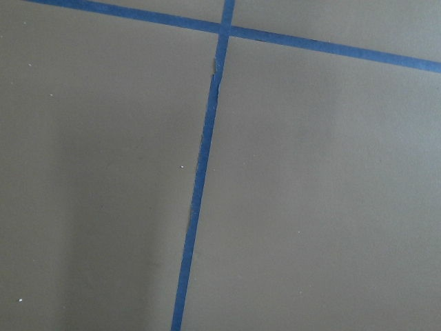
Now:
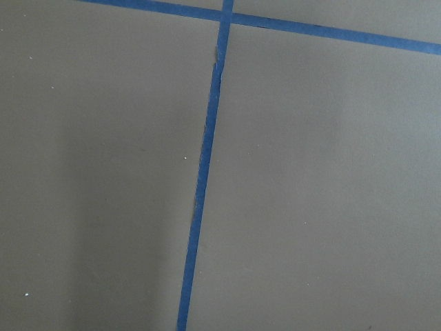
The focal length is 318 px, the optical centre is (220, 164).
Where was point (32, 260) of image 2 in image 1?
[27, 266]
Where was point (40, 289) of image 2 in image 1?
[34, 295]
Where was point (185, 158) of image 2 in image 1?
[181, 167]
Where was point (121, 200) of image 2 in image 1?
[118, 207]
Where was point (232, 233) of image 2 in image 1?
[227, 241]
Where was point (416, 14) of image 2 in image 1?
[408, 31]
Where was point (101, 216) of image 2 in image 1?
[97, 223]
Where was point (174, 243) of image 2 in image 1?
[169, 250]
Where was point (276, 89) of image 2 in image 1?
[272, 101]
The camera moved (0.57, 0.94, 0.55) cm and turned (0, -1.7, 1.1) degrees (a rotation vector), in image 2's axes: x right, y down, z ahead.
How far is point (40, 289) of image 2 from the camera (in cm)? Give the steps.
Same point in image 1: (34, 295)
Lens distortion: small
Corrected for the turn = (34, 295) rotated by (0, 1.7, -1.1) degrees = (49, 296)
Parallax in x = 49 - 40 = 9 px, too small to triangulate
Depth by eye ≈ 31.2 cm
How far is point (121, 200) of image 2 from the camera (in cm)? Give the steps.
Same point in image 1: (118, 207)
Lens distortion: small
Corrected for the turn = (118, 207) rotated by (0, 1.7, -1.1) degrees = (129, 208)
Parallax in x = 129 - 121 = 8 px, too small to triangulate
Depth by eye ≈ 31.1 cm
